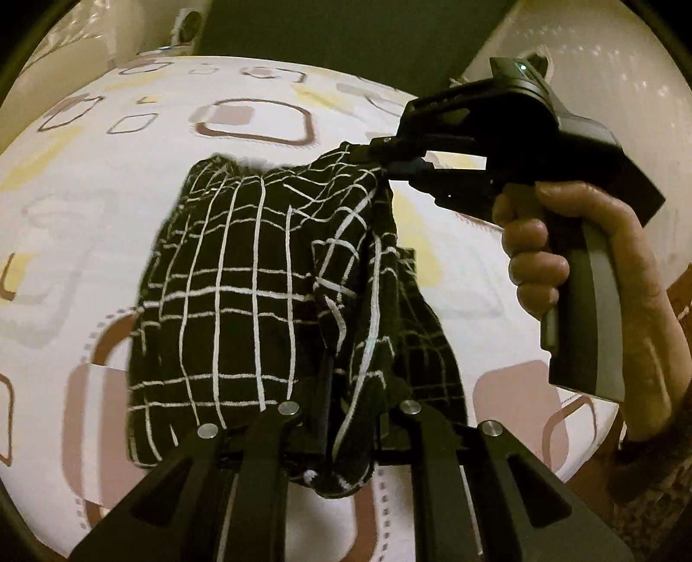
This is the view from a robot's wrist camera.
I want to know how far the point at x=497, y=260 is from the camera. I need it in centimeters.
38 centimeters
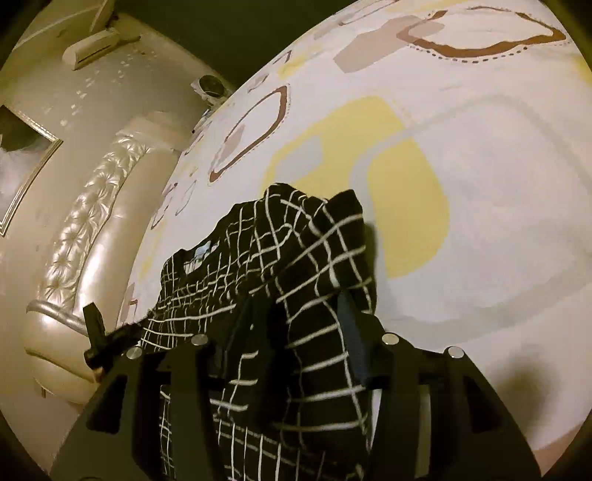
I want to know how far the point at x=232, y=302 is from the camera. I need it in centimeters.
18 centimeters
